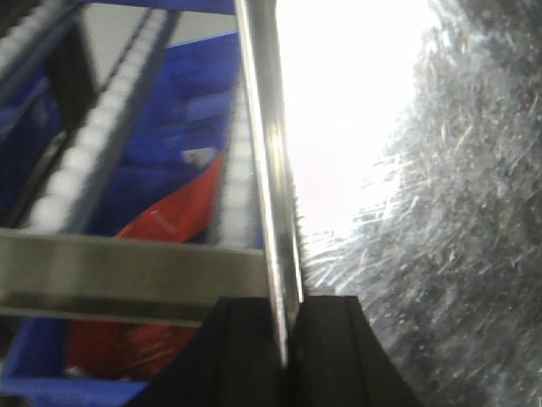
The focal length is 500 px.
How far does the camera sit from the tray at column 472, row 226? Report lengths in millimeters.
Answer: That's 211 mm.
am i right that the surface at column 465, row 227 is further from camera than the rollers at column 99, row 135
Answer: no
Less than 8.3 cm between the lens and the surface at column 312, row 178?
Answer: no
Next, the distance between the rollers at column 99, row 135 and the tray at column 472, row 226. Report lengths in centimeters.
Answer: About 38.1 cm, straight-line.
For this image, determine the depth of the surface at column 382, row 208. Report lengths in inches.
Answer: About 8.1 in from the camera.
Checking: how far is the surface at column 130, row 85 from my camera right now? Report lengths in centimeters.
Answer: About 60.5 cm from the camera.
